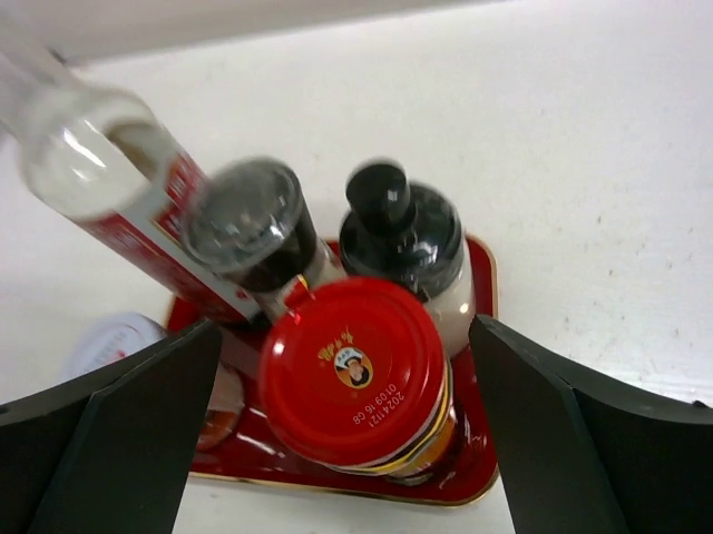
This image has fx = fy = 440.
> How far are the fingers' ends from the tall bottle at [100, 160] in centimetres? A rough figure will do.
roughly 13 cm
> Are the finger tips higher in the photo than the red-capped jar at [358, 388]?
yes
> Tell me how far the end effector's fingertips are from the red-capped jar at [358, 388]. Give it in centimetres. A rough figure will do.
roughly 2 cm
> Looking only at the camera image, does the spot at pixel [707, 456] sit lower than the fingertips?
yes
